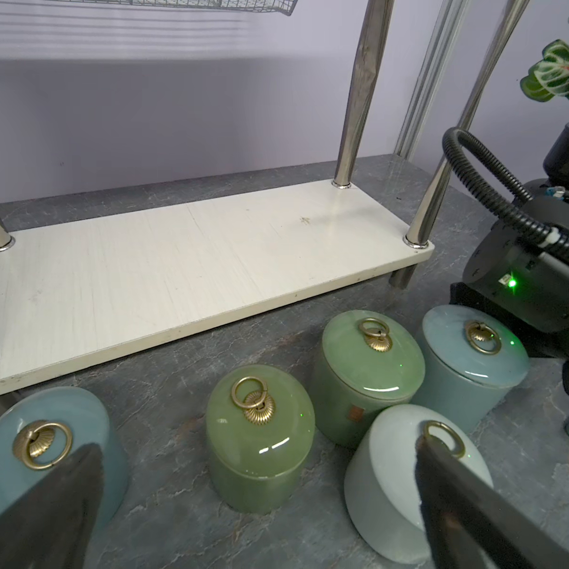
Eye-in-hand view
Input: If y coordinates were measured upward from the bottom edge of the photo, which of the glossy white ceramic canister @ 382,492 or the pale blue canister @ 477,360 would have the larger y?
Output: The pale blue canister.
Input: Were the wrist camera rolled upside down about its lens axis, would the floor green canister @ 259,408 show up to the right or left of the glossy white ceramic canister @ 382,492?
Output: Right.
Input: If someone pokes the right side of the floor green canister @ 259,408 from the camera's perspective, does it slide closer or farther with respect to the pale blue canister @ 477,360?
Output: Farther.
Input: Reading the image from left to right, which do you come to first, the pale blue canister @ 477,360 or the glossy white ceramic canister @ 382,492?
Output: The glossy white ceramic canister.
